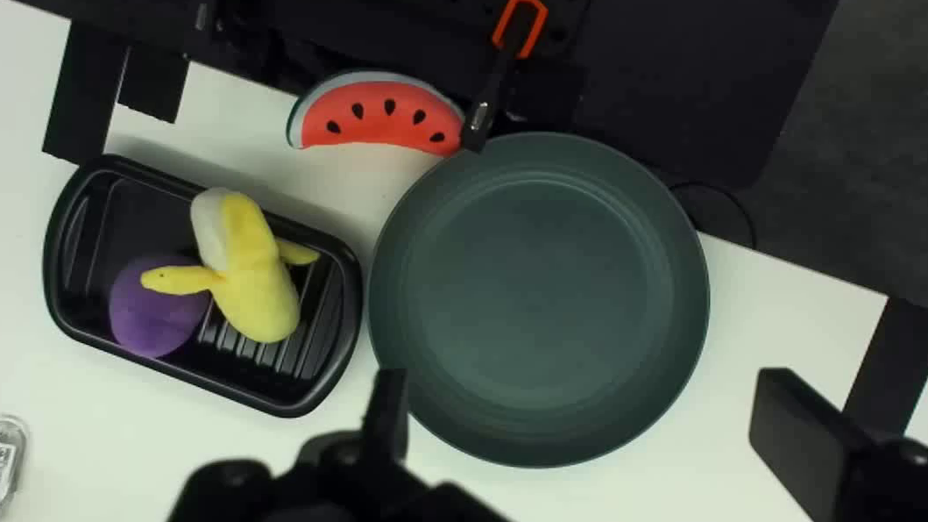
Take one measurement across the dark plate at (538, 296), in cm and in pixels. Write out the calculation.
Physical size ≈ 25.3 cm
Edge pixels: (449, 158), (630, 440)
Size in pixels = sqrt((630 - 449)^2 + (440 - 158)^2) = 335 px
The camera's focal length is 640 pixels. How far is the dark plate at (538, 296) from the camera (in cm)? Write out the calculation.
Distance = focal length * physical size / size in pixels = 640 * 25.3 / 335 = 48.3 cm
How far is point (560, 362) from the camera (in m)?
0.507
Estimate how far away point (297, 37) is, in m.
0.482
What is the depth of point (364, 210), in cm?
50.7
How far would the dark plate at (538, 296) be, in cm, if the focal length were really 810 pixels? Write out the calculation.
Distance = focal length * physical size / size in pixels = 810 * 25.3 / 335 = 61.2 cm
